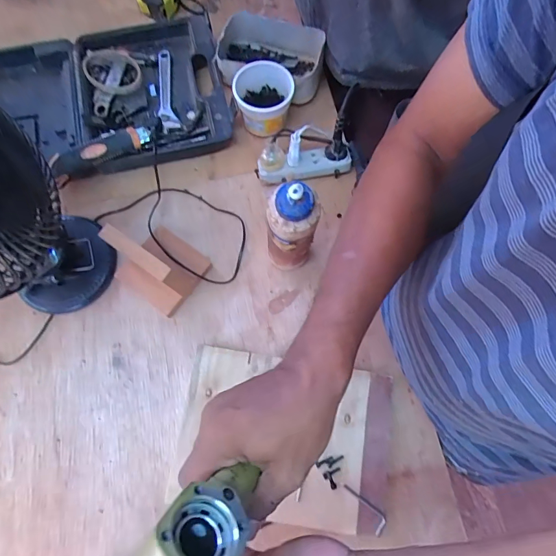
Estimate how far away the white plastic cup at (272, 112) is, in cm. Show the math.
Edges: (263, 60), (263, 137)
Actual size ≈ 12.6 cm
Apparent size = 137 − 60 = 77 px
Focal length ≈ 380 px
Distance from the camera = focal length × actual size / apparent size = 380 × 12.6 / 77 = 62.2 cm
